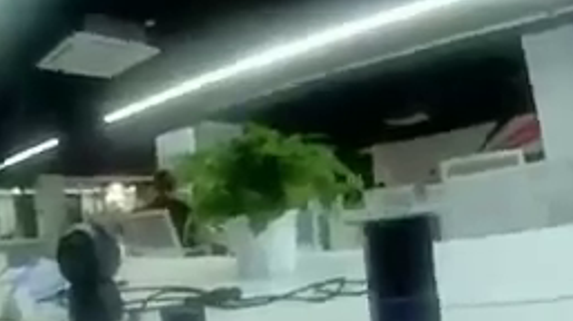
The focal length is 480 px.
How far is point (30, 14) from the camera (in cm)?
333.2
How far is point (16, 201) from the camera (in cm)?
478.0
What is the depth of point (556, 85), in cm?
470.9
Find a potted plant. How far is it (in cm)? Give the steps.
Position in the image: (250, 186)
Edges: (219, 231), (322, 146)
Size in the image = sqrt((322 - 219)^2 + (231 - 146)^2) = 134 px
Physical size: about 28.4 cm
Distance from the camera = focal length * physical size / size in the image = 480 * 28.4 / 134 = 101.7 cm
